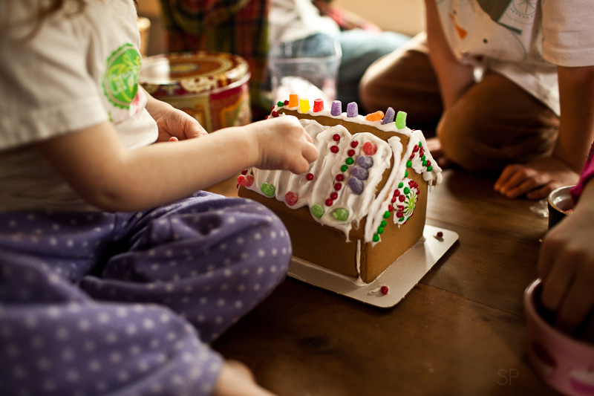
what depth is the spot at pixel x=256, y=91 at
Report lengths in millimeters. A rough figure will do. Tell me briefly.
=> About 1450 millimetres.
I need to know which is nearer the camera, the spot at pixel x=575, y=296 or the clear plastic container. Tell me briefly.
=> It's the spot at pixel x=575, y=296.
Compared with the spot at pixel x=263, y=158, is the decorative tin can closer to the camera? Write 1 for yes and 0 for no.
=> 0
What's the z-distance of the spot at pixel x=47, y=194 from the camera, in millimeters? A rough figure will do. Tell me briefly.
=> The depth is 754 millimetres.
Give me the direct distance from the spot at pixel x=575, y=296 to the decorative tin can at pixel x=202, y=85. Report lengths in millimeters. A rough figure will do. Tell me briefly.
=> 687 millimetres
Measure how far the spot at pixel x=256, y=91 and the clear plastic container at pixel x=305, y=68 are from each other. Report lengths in millimeters. A rough figure will do. Tell me briefly.
=> ~112 millimetres
